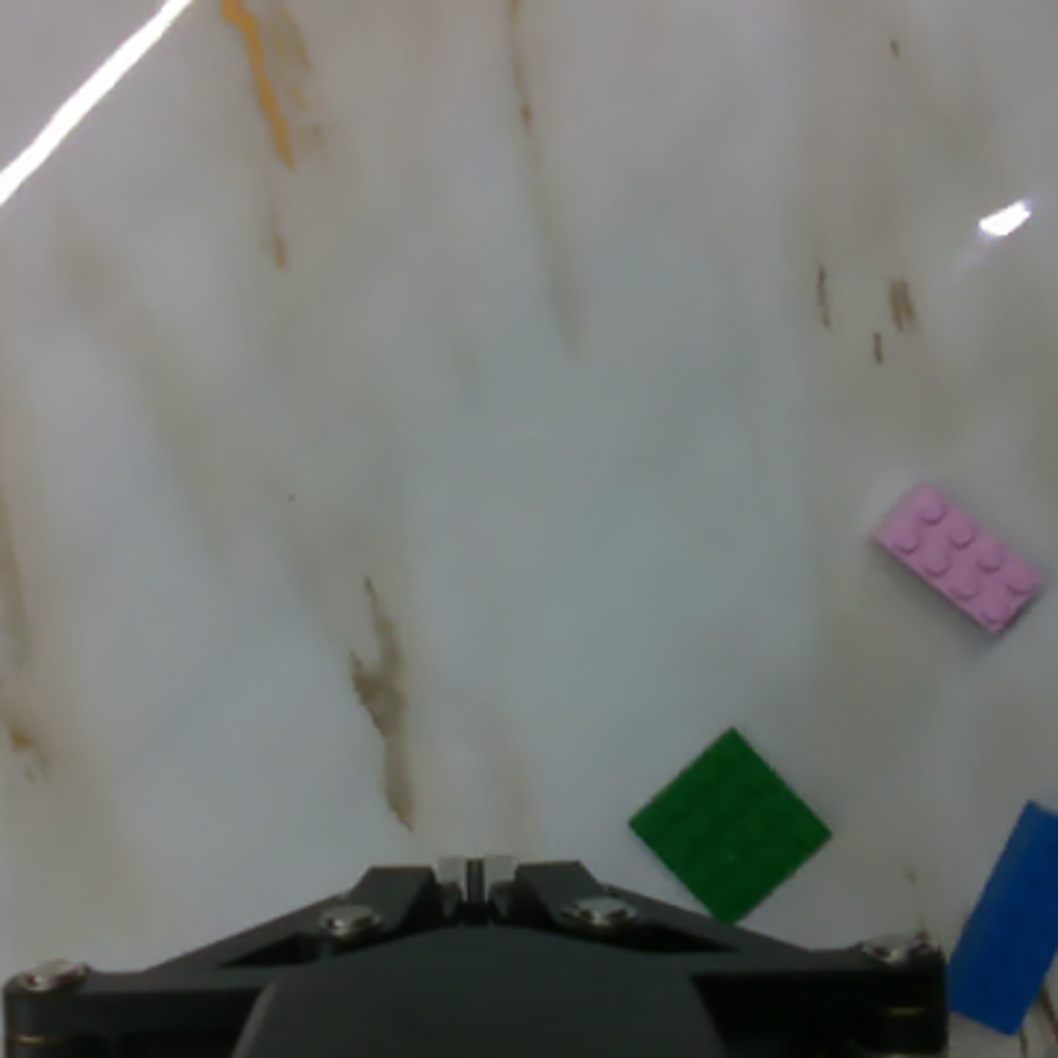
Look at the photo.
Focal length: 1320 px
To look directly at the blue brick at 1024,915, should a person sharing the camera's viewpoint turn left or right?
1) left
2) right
2
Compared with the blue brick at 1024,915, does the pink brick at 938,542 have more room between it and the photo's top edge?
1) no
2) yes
1
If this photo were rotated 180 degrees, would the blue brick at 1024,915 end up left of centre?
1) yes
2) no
1
